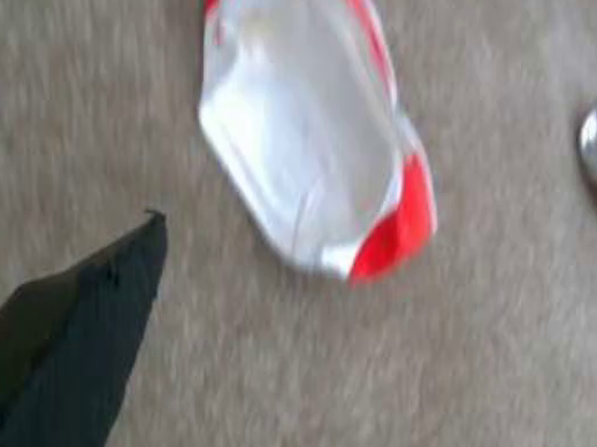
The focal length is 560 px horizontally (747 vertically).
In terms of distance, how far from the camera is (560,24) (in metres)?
0.48

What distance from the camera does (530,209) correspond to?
1.259 feet

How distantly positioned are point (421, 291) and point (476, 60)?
0.491 feet

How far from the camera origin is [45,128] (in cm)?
19.9

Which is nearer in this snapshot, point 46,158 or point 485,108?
point 46,158

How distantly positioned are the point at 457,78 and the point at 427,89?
0.115 feet

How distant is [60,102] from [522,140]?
0.31m

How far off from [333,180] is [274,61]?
4.6cm

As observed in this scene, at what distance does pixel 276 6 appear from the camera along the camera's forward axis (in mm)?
243

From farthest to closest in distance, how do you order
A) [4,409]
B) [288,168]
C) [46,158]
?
[288,168] > [46,158] > [4,409]

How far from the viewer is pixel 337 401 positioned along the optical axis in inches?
9.76

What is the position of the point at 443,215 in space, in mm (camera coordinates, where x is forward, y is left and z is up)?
(320, -85, 4)

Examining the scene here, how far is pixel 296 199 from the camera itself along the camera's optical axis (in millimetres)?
245

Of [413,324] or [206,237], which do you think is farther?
[413,324]

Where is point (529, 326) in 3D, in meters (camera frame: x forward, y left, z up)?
(0.354, -0.153, -0.051)

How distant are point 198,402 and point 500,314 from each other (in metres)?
0.21

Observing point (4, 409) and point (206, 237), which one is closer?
point (4, 409)

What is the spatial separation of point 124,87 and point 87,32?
0.063ft

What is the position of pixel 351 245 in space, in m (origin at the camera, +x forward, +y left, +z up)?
(0.243, -0.023, -0.007)

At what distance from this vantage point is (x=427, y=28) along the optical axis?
347mm

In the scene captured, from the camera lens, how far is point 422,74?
1.101 ft

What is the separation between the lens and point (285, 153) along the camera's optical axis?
0.24m

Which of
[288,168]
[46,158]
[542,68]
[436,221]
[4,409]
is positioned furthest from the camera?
[542,68]
